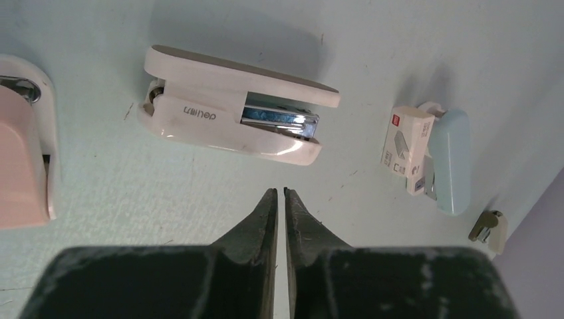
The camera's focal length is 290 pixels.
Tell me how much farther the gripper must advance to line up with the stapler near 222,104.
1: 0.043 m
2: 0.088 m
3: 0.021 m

3

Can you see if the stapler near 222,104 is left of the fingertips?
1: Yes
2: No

1

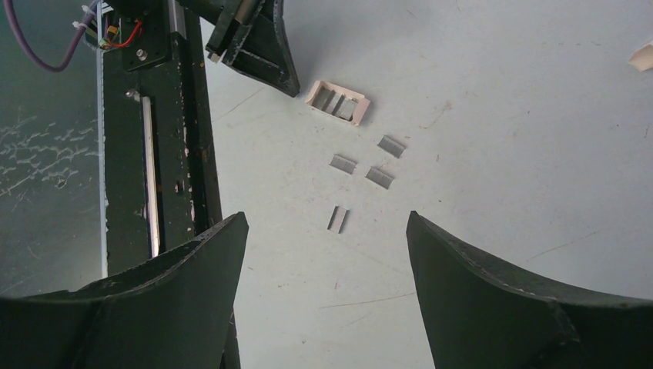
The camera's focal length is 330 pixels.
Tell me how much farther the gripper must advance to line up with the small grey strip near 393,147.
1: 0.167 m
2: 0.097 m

1

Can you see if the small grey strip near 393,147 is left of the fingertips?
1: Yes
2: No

2

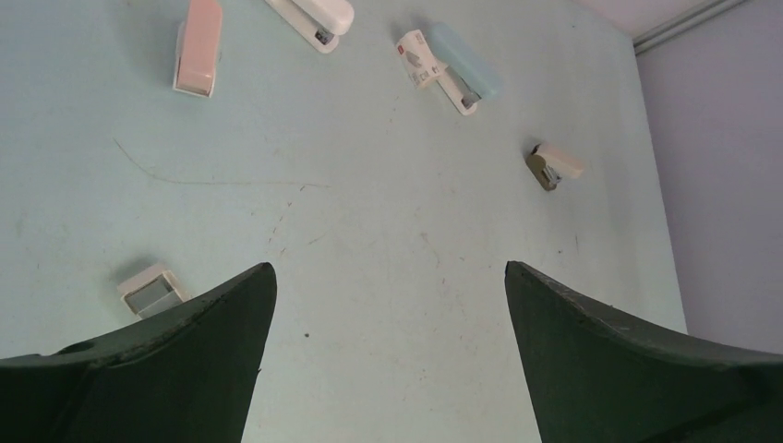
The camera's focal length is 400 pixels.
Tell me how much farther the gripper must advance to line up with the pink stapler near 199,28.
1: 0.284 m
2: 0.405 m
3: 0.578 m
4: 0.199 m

4

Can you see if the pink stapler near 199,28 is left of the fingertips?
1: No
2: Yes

2

